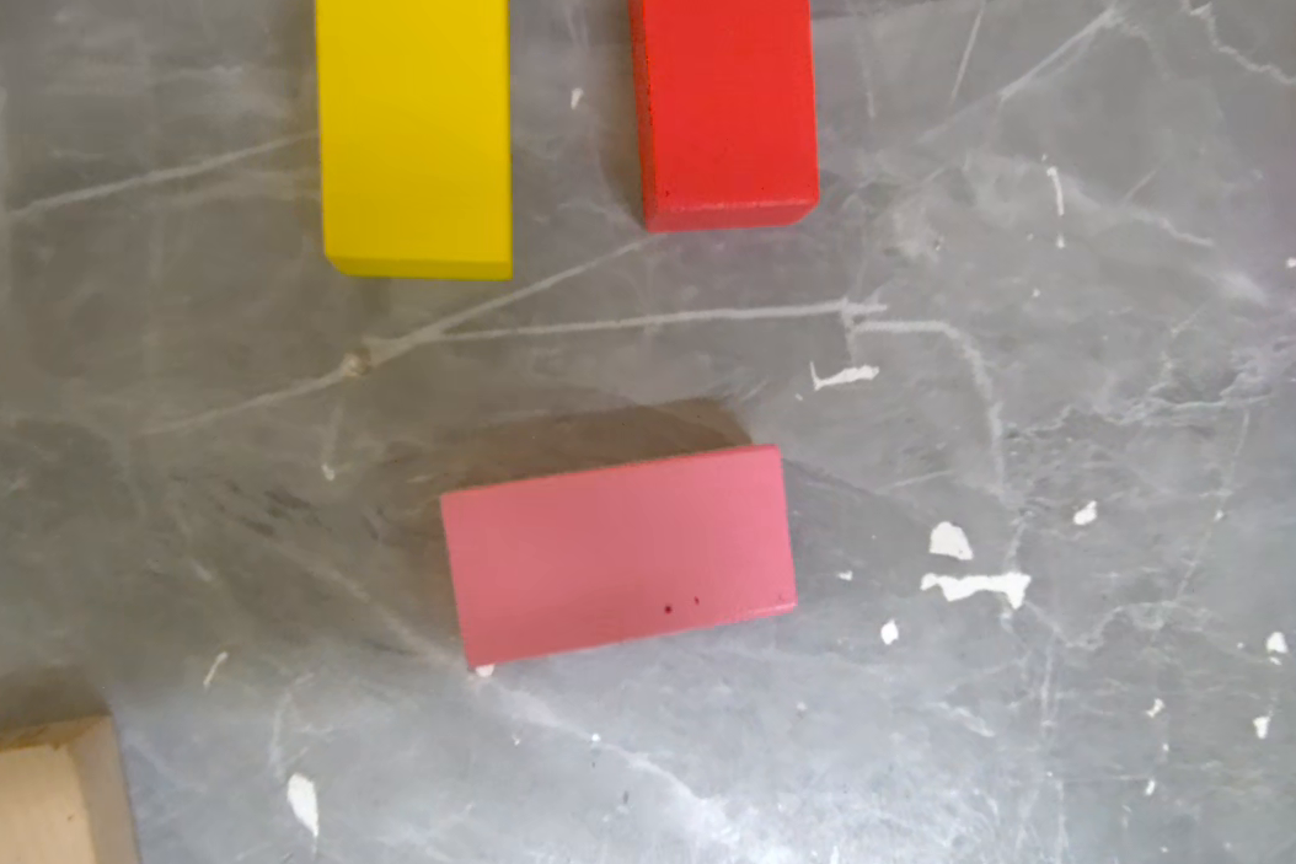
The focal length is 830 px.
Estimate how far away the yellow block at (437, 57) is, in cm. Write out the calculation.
Actual size ≈ 3.0 cm
Edges: (316, 61), (509, 56)
Size in the image = √((509 - 316)² + (61 - 56)²) = 193 px
Distance from the camera = focal length · actual size / size in the image = 830 · 3.0 / 193 = 12.9 cm
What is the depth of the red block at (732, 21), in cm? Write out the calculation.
Actual size ≈ 3.1 cm
Edges: (630, 27), (810, 17)
Size in the image = √((810 - 630)² + (27 - 17)²) = 180 px
Distance from the camera = focal length · actual size / size in the image = 830 · 3.1 / 180 = 14.3 cm
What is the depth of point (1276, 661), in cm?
18.3
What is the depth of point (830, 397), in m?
0.163
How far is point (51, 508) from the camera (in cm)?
14.4
